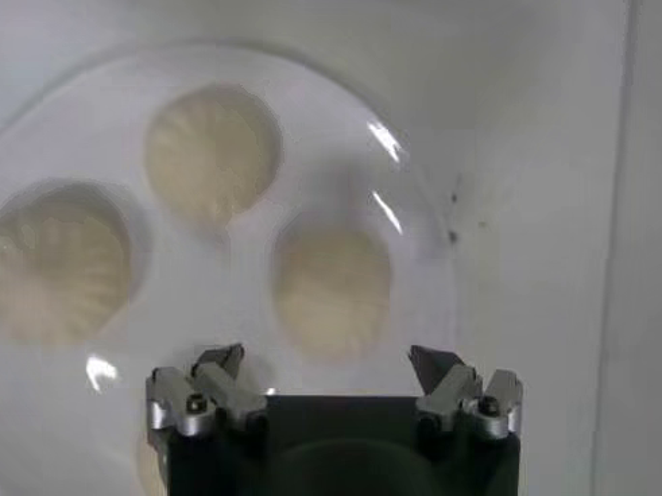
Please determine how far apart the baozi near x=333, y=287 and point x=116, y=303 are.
5.5in

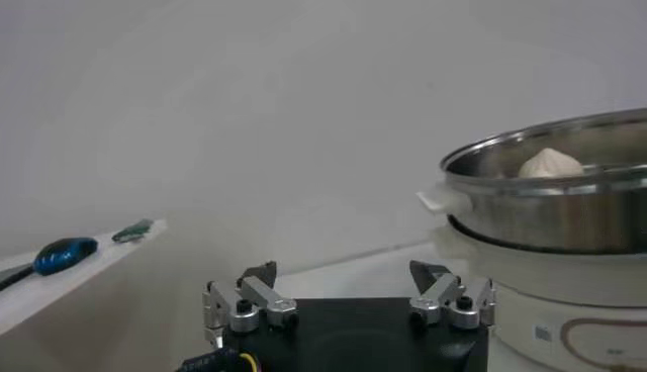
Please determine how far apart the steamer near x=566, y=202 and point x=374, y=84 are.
17.8in

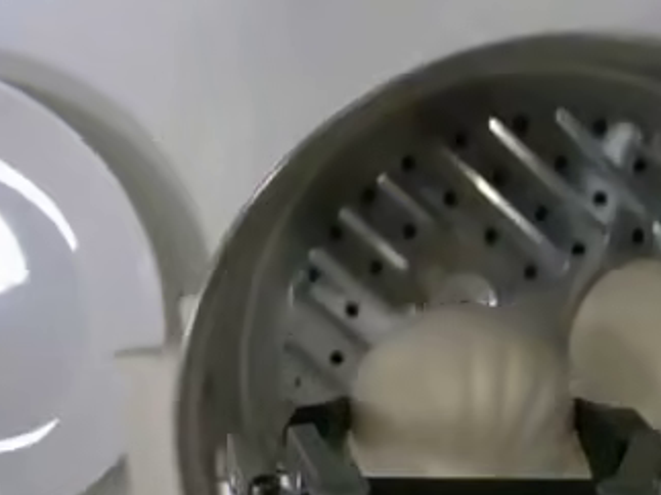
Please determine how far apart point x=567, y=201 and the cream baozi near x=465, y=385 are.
4.9in

